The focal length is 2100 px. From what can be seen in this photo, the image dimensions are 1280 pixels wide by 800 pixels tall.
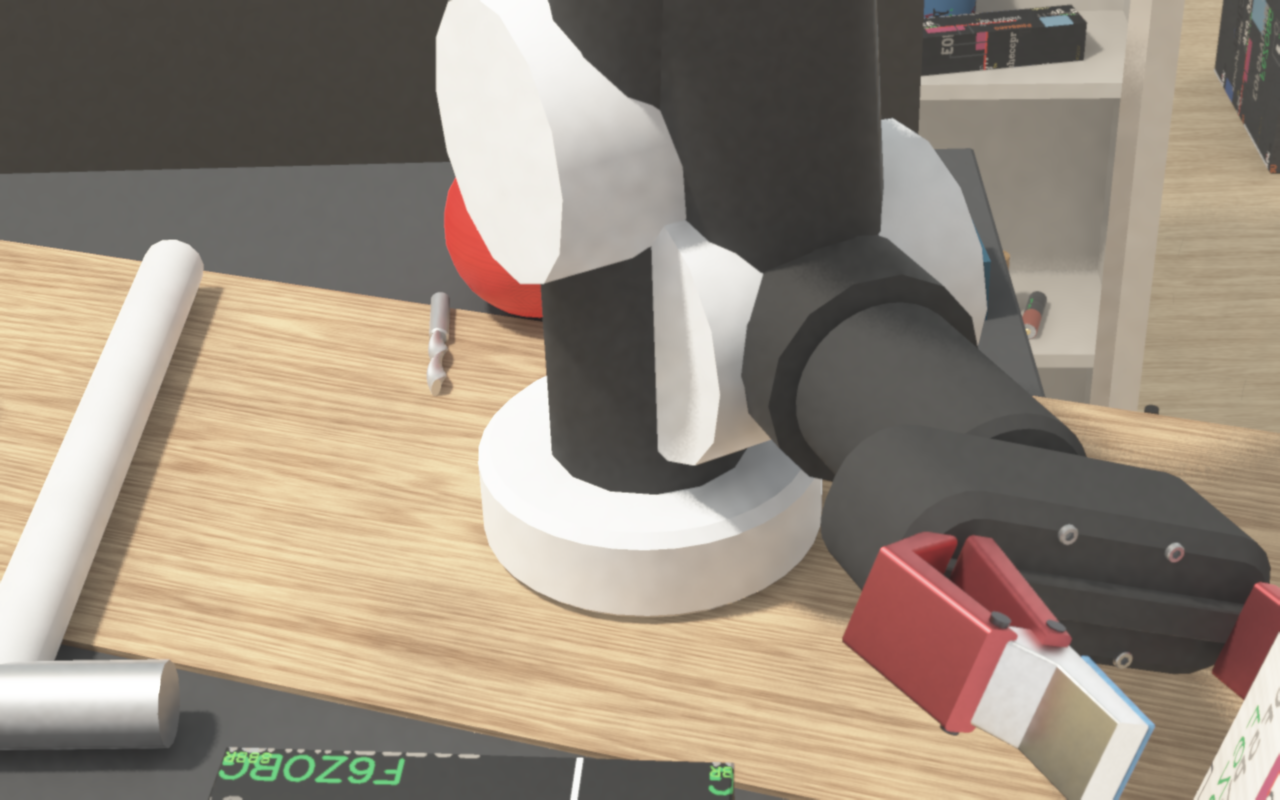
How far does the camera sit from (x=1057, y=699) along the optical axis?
444 millimetres

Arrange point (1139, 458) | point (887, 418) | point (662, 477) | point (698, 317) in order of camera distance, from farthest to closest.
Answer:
1. point (1139, 458)
2. point (662, 477)
3. point (698, 317)
4. point (887, 418)

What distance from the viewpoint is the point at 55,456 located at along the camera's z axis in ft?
2.577

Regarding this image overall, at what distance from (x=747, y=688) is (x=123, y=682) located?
19.2 cm

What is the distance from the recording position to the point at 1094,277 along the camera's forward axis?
2.143 meters

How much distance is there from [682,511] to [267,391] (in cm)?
21.2

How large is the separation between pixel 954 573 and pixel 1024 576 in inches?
0.89

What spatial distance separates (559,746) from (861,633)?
19.6 cm

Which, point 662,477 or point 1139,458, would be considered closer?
point 662,477

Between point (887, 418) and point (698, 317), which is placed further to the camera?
point (698, 317)

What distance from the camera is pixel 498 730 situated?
650 mm

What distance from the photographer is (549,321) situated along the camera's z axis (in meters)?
0.680

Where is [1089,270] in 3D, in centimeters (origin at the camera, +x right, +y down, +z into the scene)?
(46.1, -13.3, 215.6)

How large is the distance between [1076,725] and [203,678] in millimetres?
336

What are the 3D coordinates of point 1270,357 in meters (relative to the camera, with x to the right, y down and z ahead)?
(0.769, -0.052, 2.561)

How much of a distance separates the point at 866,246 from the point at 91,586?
0.959 feet

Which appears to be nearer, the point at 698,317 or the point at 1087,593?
the point at 1087,593

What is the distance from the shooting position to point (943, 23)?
6.211 ft

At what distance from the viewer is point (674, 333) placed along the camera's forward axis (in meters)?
0.645

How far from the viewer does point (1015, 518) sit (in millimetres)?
502

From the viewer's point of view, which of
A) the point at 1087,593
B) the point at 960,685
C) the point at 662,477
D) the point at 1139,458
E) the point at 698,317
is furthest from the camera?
the point at 1139,458

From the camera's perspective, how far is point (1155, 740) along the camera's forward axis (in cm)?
63.7

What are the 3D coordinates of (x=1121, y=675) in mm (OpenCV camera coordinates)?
(152, 87, 663)
